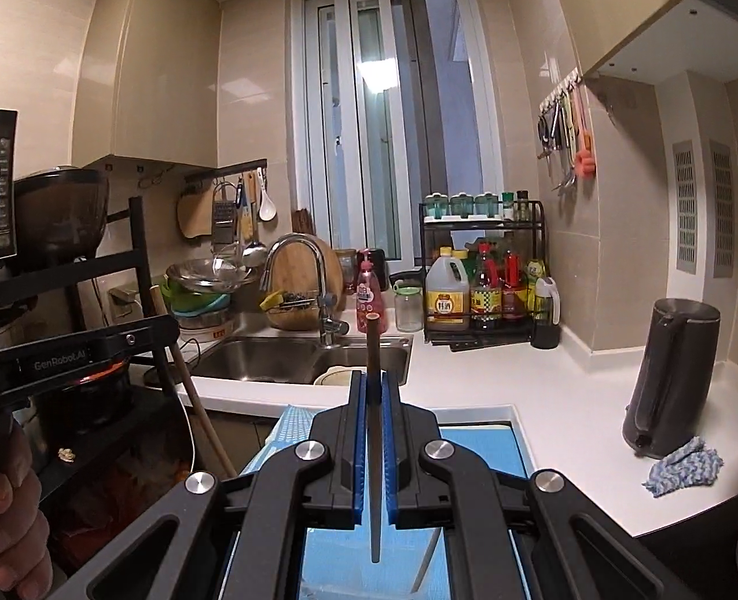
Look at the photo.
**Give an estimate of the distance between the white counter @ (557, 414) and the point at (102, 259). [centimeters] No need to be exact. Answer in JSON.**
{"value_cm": 97}

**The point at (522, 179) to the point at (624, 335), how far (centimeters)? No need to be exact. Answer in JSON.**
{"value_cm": 65}

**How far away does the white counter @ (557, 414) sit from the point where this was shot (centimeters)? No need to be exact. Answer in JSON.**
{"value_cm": 61}

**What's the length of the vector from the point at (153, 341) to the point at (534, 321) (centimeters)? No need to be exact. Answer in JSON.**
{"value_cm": 102}

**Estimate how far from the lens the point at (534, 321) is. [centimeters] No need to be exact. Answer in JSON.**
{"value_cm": 98}

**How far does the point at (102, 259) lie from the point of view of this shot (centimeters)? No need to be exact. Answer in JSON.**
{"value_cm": 58}

